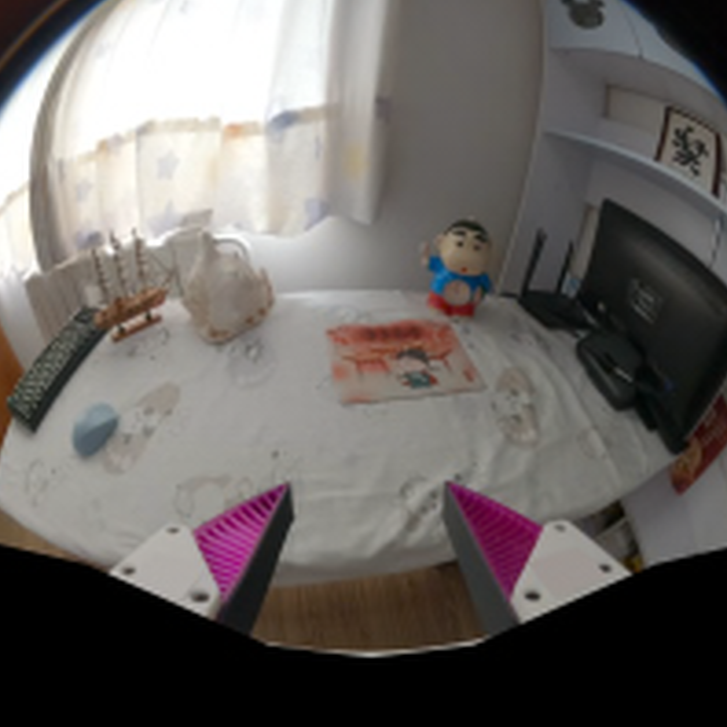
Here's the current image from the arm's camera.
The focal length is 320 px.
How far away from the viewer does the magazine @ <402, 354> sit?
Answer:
0.588 m.
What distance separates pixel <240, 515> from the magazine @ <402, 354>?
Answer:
0.499 m.
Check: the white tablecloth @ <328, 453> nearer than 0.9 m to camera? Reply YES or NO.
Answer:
YES.
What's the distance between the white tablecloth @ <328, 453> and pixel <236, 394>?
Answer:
0.176 m.
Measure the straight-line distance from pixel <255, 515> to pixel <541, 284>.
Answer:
1.174 m.
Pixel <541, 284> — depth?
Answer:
1.003 m.
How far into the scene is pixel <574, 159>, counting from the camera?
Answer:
0.677 m.
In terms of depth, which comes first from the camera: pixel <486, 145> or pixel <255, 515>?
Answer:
Pixel <255, 515>.
